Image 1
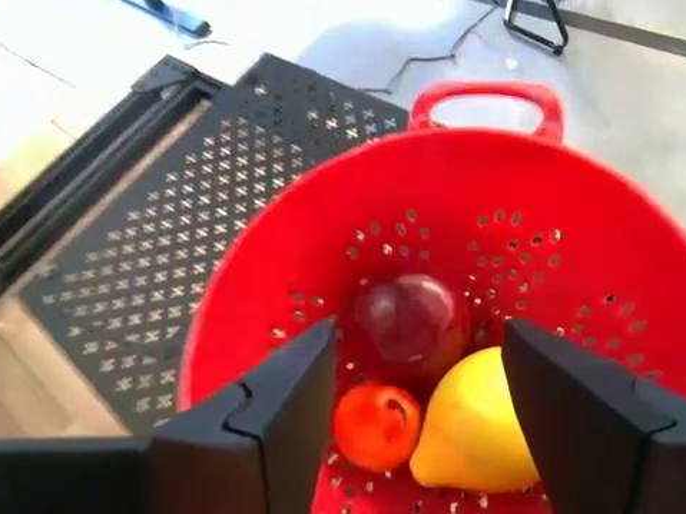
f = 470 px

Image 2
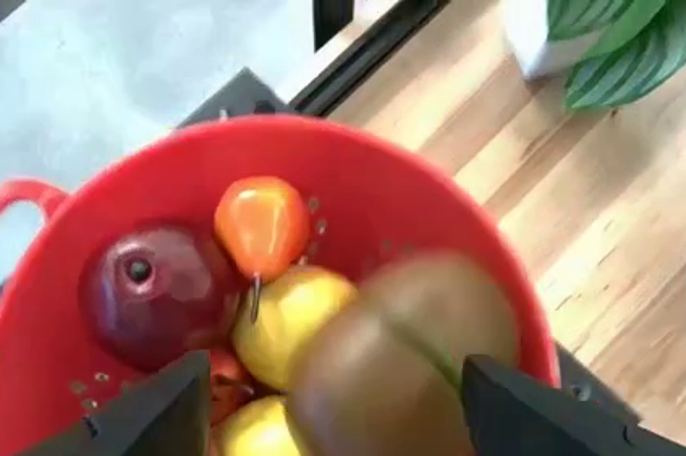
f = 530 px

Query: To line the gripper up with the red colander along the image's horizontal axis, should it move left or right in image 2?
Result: left
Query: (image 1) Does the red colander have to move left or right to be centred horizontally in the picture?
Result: left
